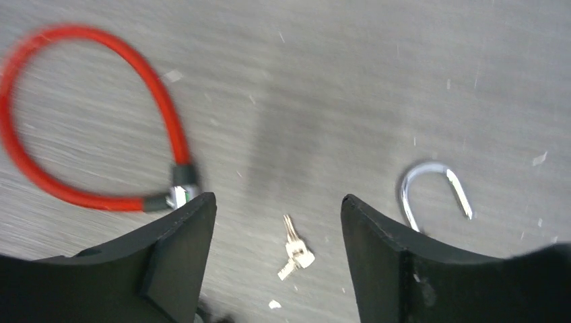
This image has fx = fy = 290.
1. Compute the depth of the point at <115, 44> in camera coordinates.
approx. 276mm
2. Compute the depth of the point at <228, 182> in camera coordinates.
approx. 279mm
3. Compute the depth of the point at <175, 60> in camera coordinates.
approx. 277mm
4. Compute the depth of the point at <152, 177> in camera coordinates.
approx. 286mm
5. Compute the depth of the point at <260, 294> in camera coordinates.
approx. 282mm
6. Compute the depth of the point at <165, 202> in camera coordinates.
approx. 267mm
